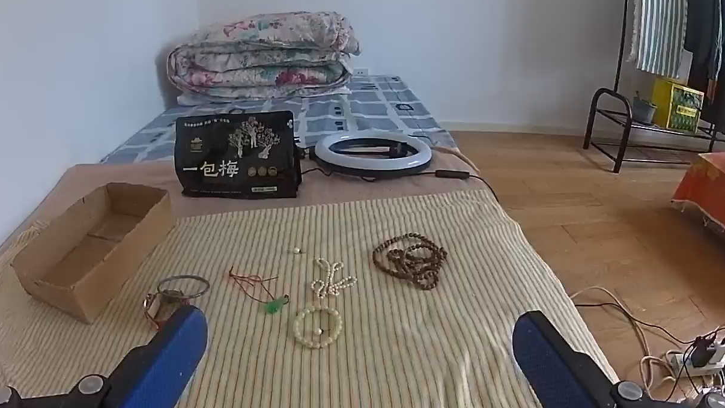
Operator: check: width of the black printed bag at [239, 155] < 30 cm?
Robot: yes
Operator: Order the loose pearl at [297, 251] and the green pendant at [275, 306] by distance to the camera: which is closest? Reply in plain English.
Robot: Of the loose pearl at [297, 251] and the green pendant at [275, 306], the camera is closer to the green pendant.
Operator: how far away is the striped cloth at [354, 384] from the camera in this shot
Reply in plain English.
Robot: The camera depth at the striped cloth at [354, 384] is 33.2 cm.
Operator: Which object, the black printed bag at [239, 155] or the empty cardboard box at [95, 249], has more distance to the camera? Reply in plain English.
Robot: Of the black printed bag at [239, 155] and the empty cardboard box at [95, 249], the more remote from the camera is the black printed bag.
